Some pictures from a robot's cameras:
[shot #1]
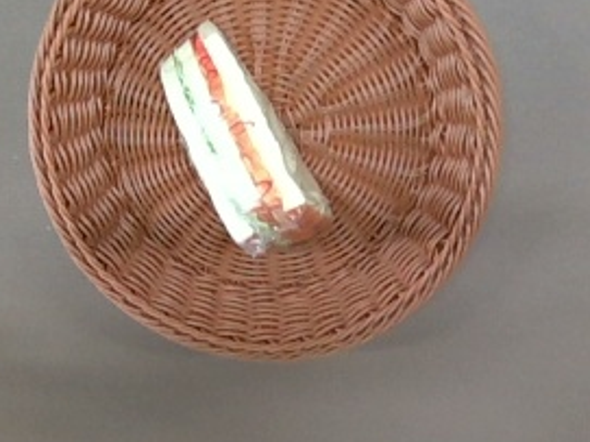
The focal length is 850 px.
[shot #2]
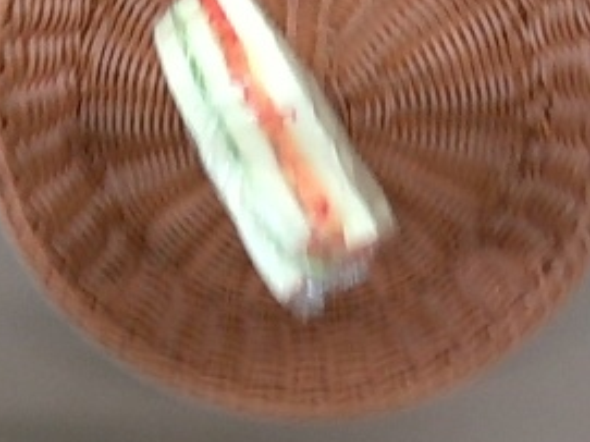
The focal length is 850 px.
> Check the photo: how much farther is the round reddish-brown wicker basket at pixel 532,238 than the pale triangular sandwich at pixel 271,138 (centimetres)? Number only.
6.7
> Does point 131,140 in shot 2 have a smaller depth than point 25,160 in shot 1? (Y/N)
Y
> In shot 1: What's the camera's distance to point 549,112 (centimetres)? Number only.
57.4
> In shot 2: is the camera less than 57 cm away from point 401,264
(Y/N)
Y
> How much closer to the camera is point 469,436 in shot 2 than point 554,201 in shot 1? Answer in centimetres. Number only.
10.4
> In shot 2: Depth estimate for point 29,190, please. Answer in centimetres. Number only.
39.8
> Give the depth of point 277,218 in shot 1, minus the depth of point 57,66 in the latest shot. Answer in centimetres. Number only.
7.0
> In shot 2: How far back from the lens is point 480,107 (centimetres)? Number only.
41.6
